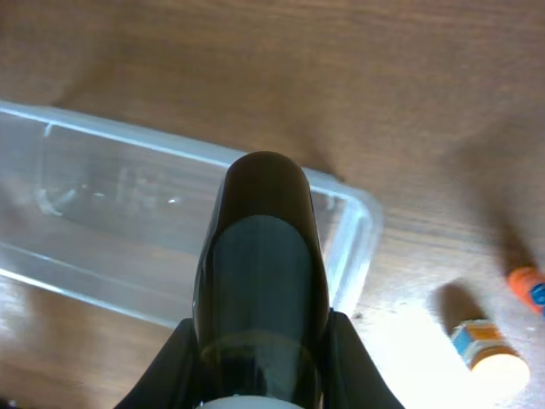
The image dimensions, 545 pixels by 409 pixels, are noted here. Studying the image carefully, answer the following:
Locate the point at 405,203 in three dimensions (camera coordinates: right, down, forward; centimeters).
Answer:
(11.5, -0.1, 33.1)

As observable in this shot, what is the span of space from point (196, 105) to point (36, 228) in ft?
0.72

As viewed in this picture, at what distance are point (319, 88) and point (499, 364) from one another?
0.26m

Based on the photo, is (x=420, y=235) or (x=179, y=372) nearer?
(x=179, y=372)

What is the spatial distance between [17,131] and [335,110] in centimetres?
30.7

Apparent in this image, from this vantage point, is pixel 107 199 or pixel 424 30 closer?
pixel 424 30

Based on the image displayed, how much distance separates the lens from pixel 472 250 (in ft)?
1.11

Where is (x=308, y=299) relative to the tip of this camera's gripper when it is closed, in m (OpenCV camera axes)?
(0.016, -0.014, -0.013)

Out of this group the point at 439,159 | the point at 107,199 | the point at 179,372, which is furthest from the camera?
the point at 107,199

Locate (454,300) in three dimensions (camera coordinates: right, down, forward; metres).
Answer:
(0.165, 0.088, 0.351)

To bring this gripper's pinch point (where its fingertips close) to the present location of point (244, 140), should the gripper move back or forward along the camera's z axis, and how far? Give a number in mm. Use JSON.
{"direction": "forward", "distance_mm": 233}

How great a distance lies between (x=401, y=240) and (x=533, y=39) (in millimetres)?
182

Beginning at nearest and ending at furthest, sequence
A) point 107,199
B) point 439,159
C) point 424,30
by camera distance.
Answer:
point 424,30 → point 439,159 → point 107,199

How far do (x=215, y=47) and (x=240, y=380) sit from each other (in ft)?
0.97

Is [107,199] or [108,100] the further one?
[107,199]

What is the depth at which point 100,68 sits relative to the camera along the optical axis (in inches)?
12.63

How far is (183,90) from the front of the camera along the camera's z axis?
0.32m

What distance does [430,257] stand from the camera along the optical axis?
0.34m

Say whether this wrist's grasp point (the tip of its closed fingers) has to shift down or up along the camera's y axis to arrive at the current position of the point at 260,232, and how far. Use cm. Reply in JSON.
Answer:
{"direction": "up", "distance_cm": 2.8}

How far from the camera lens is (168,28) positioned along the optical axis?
308mm

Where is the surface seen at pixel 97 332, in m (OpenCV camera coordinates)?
(-0.197, 0.144, 0.397)

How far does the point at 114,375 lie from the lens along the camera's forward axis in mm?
410

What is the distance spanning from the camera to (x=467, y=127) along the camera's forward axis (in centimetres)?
31.1

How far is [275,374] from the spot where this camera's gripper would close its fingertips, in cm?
2.8

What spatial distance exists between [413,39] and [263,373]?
0.30 m

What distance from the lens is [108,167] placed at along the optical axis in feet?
1.13

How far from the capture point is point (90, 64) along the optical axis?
0.32m
